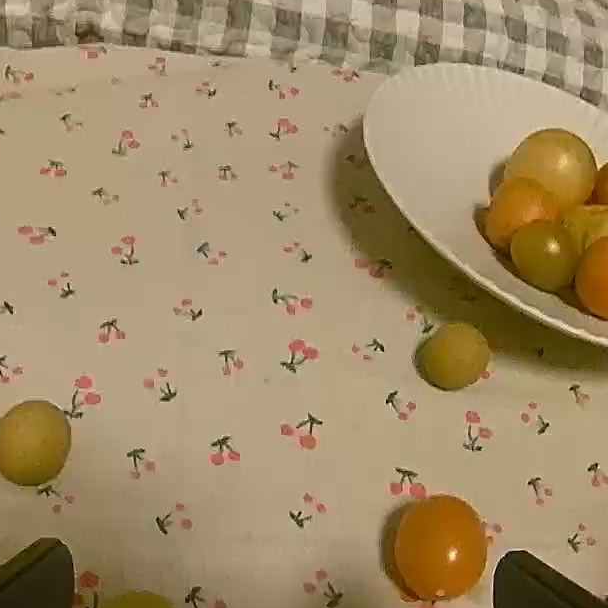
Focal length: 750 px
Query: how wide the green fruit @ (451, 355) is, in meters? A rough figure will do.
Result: 0.03
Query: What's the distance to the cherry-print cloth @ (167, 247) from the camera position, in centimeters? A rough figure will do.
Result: 32
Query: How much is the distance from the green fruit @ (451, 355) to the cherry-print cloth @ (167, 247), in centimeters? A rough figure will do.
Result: 13
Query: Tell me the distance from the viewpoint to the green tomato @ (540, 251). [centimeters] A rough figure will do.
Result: 31
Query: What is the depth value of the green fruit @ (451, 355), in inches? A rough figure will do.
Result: 12
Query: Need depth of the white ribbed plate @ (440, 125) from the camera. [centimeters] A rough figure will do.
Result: 37
